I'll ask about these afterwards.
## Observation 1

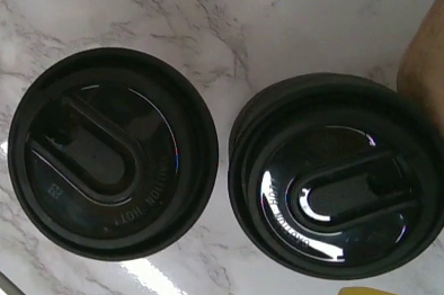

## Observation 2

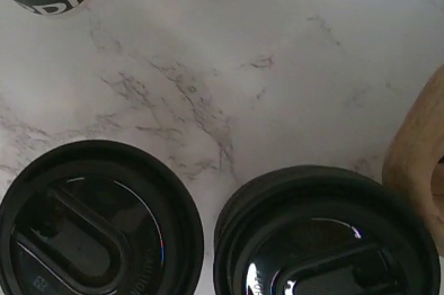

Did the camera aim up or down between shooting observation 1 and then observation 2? Up.
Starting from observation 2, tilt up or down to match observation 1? Down.
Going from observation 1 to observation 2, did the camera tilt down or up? Up.
